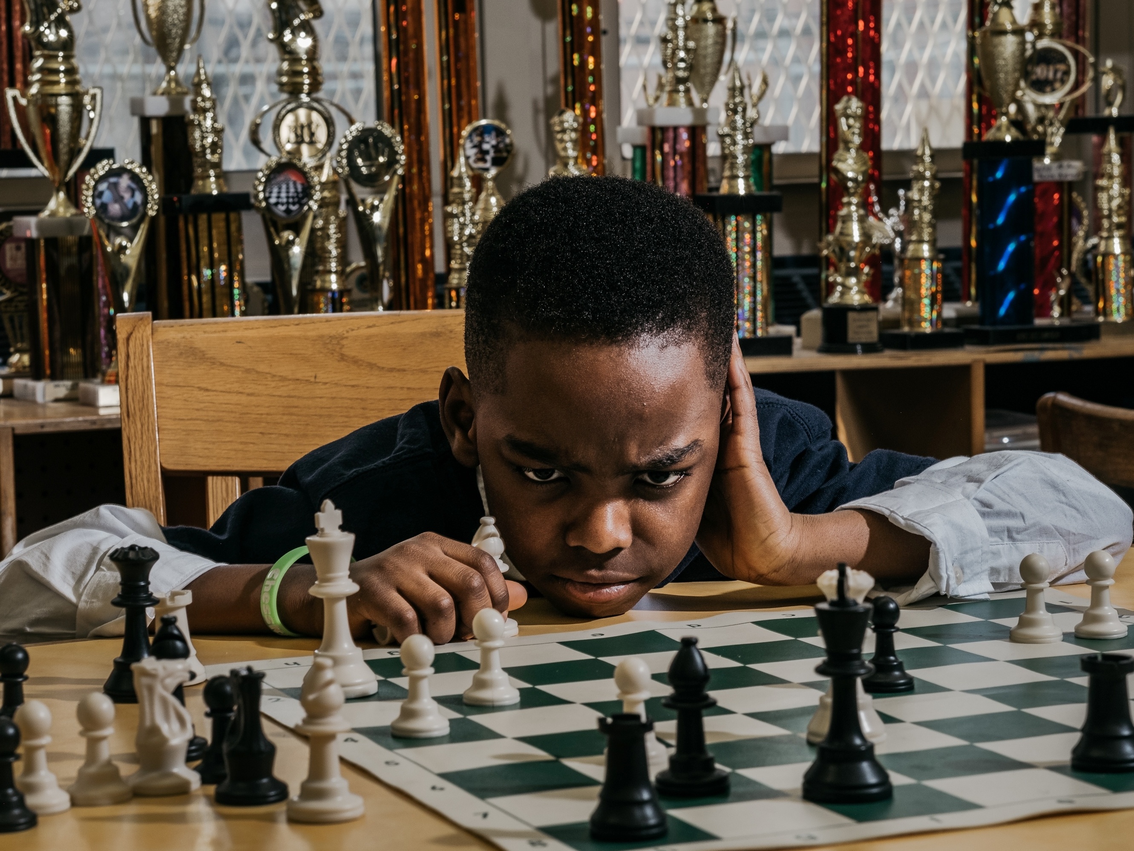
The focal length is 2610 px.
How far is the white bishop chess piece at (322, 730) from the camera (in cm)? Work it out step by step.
Opposite edges: (325, 656), (325, 823)
True span ≈ 6.1 cm
Span in pixels = 823 - 656 = 167 px
Depth = focal length · true span / span in pixels = 2610 · 6.1 / 167 = 95.3 cm
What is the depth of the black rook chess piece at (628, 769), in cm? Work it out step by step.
Opposite edges: (623, 712), (628, 841)
True span ≈ 4.5 cm
Span in pixels = √((628 - 623)² + (841 - 712)²) = 129 px
Depth = focal length · true span / span in pixels = 2610 · 4.5 / 129 = 91.0 cm
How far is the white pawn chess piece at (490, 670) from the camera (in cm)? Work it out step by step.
Opposite edges: (491, 608), (491, 706)
True span ≈ 4.1 cm
Span in pixels = 706 - 608 = 98 px
Depth = focal length · true span / span in pixels = 2610 · 4.1 / 98 = 109.2 cm
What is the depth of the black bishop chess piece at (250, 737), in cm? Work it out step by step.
Opposite edges: (231, 669), (259, 805)
True span ≈ 5.1 cm
Span in pixels = √((259 - 231)² + (805 - 669)²) = 139 px
Depth = focal length · true span / span in pixels = 2610 · 5.1 / 139 = 95.8 cm
